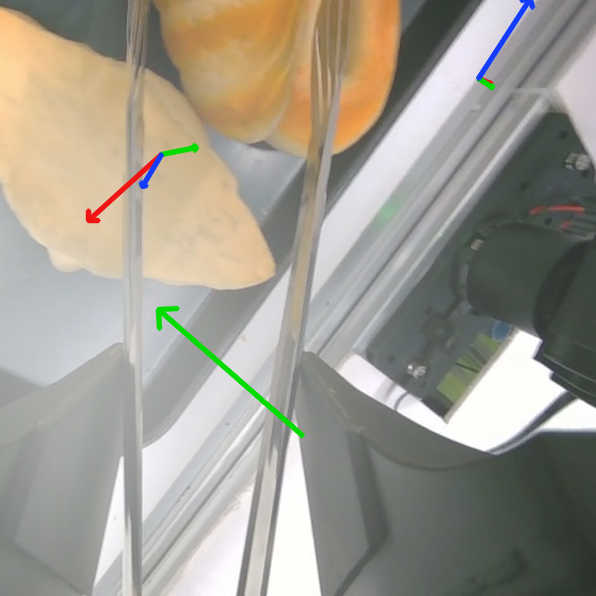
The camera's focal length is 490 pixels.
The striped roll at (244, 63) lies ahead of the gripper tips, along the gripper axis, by 9.8cm.
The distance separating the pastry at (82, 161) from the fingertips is 8.6cm.
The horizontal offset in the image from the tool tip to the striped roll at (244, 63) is 1.0cm to the right.
